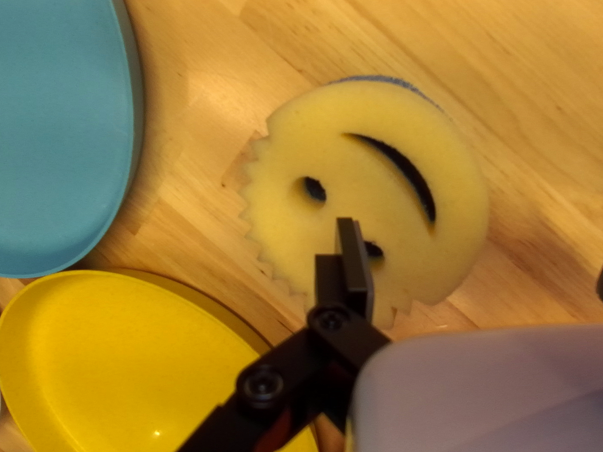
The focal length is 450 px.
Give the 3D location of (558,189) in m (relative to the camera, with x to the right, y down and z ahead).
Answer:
(0.108, -0.015, 0.188)

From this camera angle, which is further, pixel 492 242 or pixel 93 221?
pixel 93 221

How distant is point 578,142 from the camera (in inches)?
7.05

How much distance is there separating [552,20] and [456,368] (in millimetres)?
154

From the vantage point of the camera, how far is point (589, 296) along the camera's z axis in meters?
0.200

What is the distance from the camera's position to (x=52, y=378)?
346 millimetres

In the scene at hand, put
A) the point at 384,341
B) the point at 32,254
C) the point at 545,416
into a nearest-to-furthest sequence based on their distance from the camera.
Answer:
the point at 545,416
the point at 384,341
the point at 32,254

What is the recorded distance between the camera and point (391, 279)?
7.26 inches

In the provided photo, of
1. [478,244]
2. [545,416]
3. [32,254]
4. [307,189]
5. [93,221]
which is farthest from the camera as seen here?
[32,254]

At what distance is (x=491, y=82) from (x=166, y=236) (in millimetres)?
187

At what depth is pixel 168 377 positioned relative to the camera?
0.303m

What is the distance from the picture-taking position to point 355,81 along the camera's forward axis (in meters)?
0.162

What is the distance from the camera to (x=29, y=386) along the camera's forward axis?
34.5cm

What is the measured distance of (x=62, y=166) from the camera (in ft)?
0.856

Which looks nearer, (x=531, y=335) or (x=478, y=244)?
(x=531, y=335)

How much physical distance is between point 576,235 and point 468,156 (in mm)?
75

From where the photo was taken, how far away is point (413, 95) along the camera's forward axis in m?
0.157

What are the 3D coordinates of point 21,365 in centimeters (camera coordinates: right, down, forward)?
(-21.2, 10.6, 33.5)

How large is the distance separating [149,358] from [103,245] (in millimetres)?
83

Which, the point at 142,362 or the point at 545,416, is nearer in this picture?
the point at 545,416

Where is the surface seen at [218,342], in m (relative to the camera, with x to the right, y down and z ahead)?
(-0.052, 0.073, 0.276)

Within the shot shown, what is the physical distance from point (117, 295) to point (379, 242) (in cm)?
18.9

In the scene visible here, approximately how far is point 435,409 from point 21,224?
303 mm
